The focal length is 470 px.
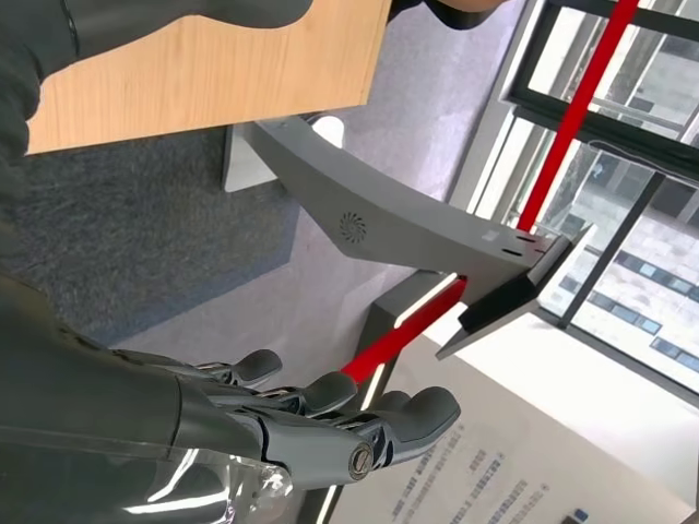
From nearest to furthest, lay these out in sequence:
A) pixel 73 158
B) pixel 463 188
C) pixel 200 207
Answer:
pixel 73 158, pixel 200 207, pixel 463 188

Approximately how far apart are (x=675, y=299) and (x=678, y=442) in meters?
1.231

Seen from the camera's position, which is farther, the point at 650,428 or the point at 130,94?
the point at 650,428

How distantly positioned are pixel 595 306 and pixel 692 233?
967 mm

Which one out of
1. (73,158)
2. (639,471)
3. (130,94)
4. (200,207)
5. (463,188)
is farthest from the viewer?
(463,188)

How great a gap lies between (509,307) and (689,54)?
140.60 inches

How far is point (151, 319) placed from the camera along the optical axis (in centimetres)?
173.7

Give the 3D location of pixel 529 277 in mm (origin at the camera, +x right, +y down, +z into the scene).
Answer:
(423, 38, 1127)

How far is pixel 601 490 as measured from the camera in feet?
10.283

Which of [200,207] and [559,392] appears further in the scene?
[559,392]

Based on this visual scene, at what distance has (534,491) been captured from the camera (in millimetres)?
3402

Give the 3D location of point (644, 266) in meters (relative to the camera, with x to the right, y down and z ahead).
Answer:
(2.508, 0.043, 4.080)

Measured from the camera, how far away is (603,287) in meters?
4.296

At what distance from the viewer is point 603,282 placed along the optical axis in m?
4.284

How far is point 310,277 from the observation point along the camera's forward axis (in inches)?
104.06

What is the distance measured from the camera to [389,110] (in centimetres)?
248.6

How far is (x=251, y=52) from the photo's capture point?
46.6 cm

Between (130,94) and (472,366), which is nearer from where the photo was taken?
(130,94)

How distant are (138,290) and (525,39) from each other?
3265mm

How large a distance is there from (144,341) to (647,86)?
13.017ft

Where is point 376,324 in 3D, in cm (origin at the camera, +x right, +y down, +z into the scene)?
(20.8, 49.9, 374.4)

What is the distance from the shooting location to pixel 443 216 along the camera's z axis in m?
1.383

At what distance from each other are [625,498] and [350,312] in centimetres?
215.3
